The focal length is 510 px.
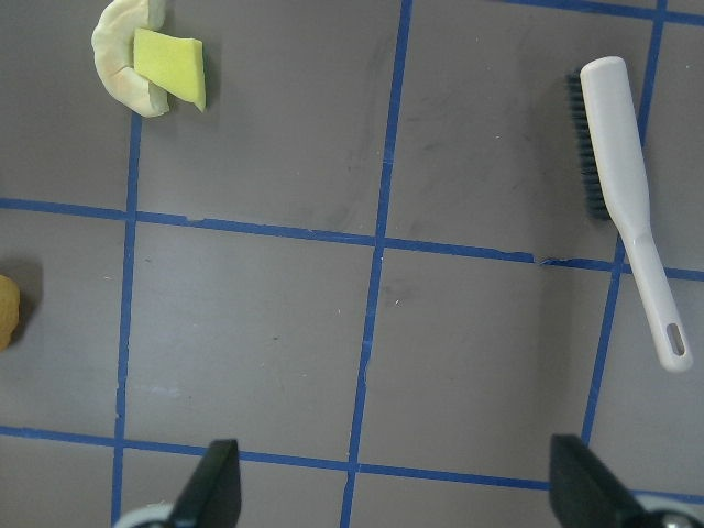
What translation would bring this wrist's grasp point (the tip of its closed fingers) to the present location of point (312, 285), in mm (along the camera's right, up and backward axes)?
(-52, 38, -344)

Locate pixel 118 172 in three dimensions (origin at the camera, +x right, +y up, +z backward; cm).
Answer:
(-22.6, 9.0, -49.1)

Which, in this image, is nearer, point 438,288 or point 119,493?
point 438,288

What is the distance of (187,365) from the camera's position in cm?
51.7

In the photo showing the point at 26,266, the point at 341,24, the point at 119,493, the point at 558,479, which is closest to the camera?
the point at 558,479

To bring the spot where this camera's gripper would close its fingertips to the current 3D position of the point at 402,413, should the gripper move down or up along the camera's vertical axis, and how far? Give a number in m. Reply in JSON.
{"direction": "down", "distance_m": 0.093}

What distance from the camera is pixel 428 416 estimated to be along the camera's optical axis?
523 millimetres

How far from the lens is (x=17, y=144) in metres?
0.488

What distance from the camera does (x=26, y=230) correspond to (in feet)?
1.636

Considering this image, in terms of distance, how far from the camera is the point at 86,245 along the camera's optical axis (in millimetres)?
500

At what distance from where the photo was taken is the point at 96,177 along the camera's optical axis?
1.613ft

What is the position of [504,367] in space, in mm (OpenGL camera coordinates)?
(152, -103, -515)

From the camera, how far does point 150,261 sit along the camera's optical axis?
0.502 metres

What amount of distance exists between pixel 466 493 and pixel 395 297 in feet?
0.734

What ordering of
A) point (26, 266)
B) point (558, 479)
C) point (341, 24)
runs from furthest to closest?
point (26, 266) > point (341, 24) > point (558, 479)

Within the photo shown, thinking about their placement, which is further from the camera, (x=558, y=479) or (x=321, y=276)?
(x=321, y=276)

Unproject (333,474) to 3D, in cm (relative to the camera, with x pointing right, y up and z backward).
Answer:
(-2.0, -21.8, -53.3)

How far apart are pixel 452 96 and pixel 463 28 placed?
0.061 meters

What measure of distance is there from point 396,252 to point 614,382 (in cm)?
25.9

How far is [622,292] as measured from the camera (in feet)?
1.653

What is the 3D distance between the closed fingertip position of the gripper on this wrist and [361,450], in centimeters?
39.2

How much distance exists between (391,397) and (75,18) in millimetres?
474

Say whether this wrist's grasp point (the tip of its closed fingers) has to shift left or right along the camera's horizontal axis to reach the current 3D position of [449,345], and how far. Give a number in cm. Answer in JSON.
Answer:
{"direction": "right", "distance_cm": 8.4}

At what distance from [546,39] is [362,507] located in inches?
19.64

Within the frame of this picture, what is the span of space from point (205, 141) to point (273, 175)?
7.2cm

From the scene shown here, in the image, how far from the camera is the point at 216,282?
19.85 inches
